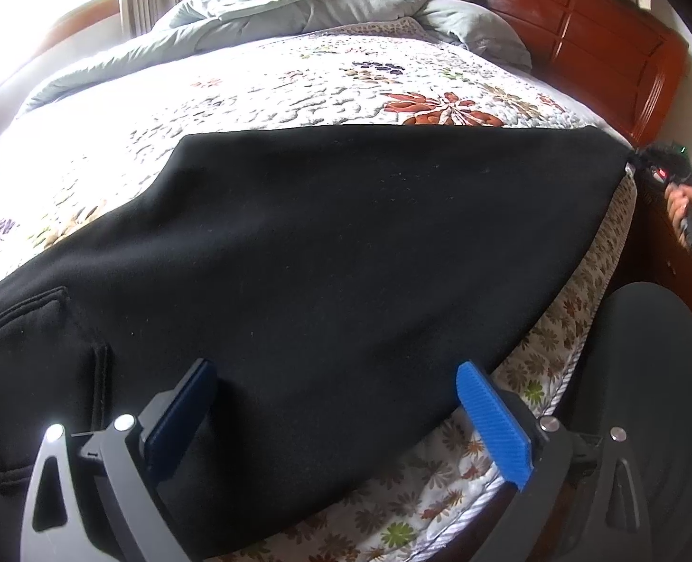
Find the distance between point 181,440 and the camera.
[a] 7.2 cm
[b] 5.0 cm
a
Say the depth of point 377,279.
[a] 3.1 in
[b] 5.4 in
b
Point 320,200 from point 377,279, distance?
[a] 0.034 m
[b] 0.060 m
b
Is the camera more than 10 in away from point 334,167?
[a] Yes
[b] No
b
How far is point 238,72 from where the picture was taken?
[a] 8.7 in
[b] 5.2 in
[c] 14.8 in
c
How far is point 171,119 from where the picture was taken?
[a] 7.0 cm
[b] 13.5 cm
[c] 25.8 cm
c
